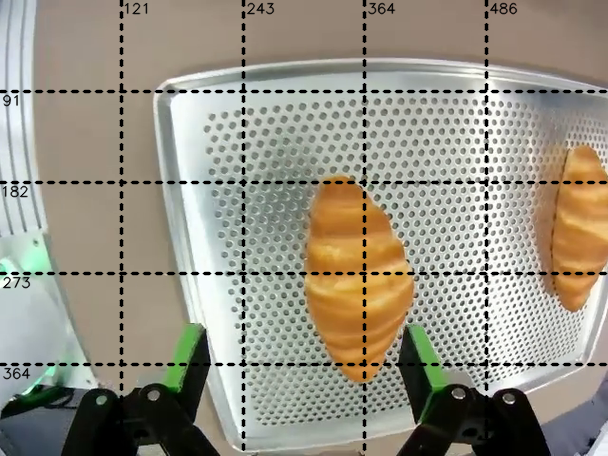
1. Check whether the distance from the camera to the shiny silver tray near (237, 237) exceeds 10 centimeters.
Yep.
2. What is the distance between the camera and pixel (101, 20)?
17.6 centimeters.
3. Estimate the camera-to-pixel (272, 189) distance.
21.7 centimeters.
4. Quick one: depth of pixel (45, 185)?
20.4 centimeters.
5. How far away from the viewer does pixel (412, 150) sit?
21.6 centimeters.
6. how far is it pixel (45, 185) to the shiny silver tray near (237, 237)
15.5 centimeters.
